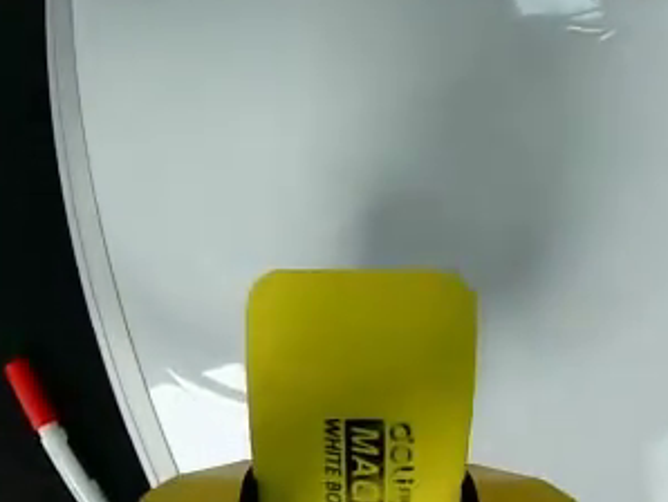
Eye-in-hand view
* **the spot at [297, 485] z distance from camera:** 8.7 centimeters
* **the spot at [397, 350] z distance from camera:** 9.3 centimeters
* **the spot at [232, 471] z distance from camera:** 9.1 centimeters
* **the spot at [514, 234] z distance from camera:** 21.5 centimeters
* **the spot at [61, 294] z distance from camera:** 21.0 centimeters
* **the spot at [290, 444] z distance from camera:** 8.9 centimeters
